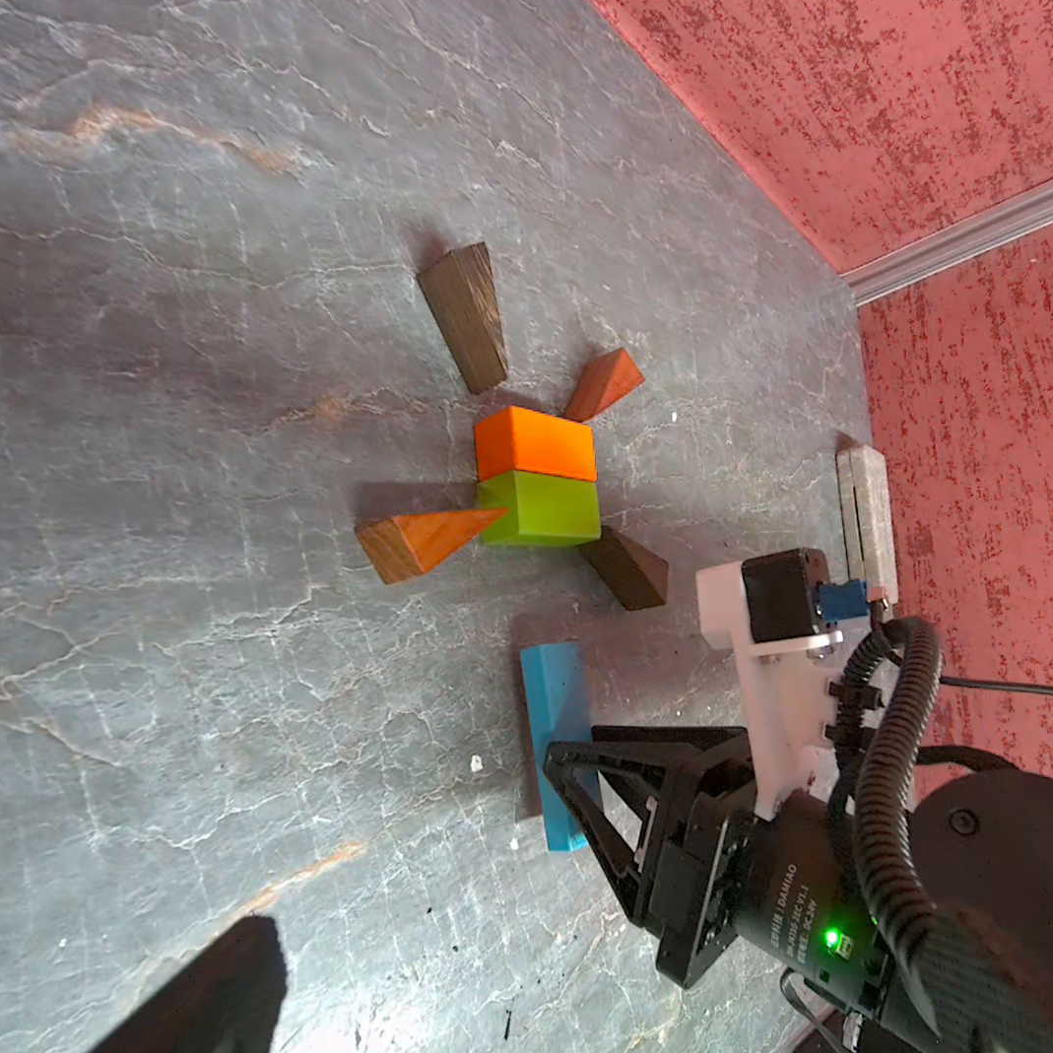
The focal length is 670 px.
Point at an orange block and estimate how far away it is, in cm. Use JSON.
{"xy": [534, 444], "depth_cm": 33.1}
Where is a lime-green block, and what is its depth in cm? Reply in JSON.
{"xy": [540, 508], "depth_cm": 32.8}
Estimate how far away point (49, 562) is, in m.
0.202
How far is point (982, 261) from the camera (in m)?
0.824
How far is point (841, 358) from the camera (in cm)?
80.7
